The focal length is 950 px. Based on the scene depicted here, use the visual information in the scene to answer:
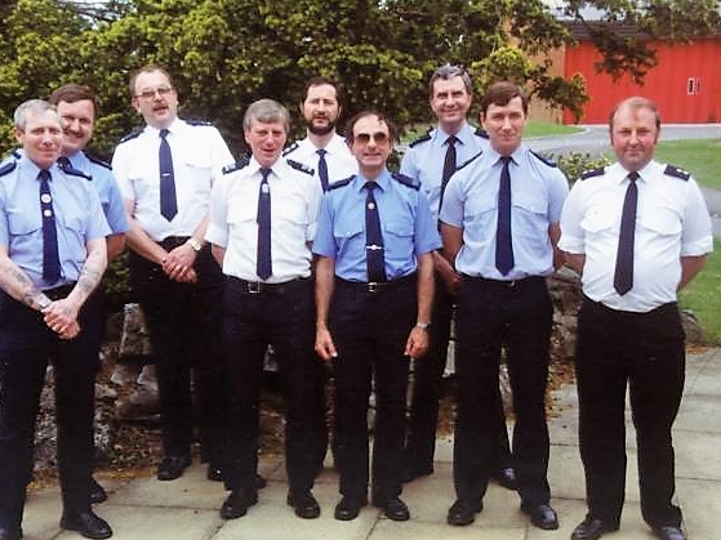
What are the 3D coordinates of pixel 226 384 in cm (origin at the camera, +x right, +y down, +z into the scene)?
(-71, 61, 502)

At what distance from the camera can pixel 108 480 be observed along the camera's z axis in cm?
518

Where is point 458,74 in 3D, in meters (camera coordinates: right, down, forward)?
(0.48, -0.96, 4.65)

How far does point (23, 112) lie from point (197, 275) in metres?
1.24

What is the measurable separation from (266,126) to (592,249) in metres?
1.59

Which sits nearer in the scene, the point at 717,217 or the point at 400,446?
the point at 400,446

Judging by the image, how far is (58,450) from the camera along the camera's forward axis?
448cm

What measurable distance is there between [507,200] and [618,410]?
1.06 m

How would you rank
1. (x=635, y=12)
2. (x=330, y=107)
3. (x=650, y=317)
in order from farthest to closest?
(x=635, y=12) > (x=330, y=107) > (x=650, y=317)

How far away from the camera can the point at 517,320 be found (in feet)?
14.2

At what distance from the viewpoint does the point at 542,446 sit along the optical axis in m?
4.47

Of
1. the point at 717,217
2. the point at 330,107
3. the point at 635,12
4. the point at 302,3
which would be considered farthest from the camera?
the point at 717,217

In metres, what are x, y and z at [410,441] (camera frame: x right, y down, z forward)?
(0.27, 0.92, 5.08)

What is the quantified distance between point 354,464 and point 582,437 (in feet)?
3.54

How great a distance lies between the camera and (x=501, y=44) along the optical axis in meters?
7.00

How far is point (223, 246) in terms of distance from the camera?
4.61 meters

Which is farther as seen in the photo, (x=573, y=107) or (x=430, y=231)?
(x=573, y=107)

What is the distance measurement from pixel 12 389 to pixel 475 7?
4.30 metres

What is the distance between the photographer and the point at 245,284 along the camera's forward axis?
175 inches

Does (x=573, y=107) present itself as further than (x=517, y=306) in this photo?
Yes

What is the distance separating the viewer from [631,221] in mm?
3960

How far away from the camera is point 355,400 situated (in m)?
4.52

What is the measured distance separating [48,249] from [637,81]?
5.91 metres
